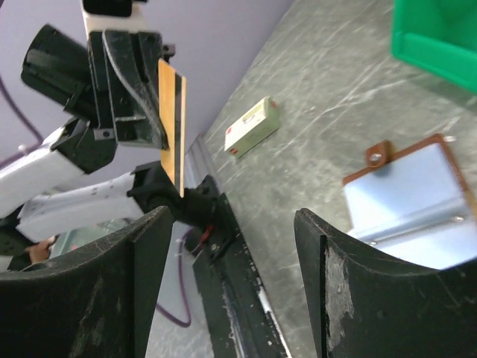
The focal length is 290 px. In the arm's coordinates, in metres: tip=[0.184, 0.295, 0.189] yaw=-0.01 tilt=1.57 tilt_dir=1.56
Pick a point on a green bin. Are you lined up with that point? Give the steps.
Green bin: pixel (434, 31)
Going straight down, the gripper lands at: (411, 285)
Offset right in the picture ~ 0.117 m
Offset up in the picture ~ 0.220 m
Picture right, in the arm's axes = (cos(yaw), sin(yaw)) = (cos(-0.01), sin(-0.01)) = (1.000, -0.010)
Picture up, in the arm's axes = (-sin(yaw), cos(yaw)) = (0.010, 1.000)
Move = offset right * picture right + offset up * picture up = 0.117 * (1.000, -0.010) + 0.220 * (0.010, 1.000) = (0.119, 0.219) m
Goal = tip + move = (0.184, 0.295) + (0.119, 0.219) = (0.303, 0.514) m
Distance to move = sqrt(0.119**2 + 0.219**2) = 0.249 m
Lined up (within 0.02 m)? 0.249 >= 0.02, so no
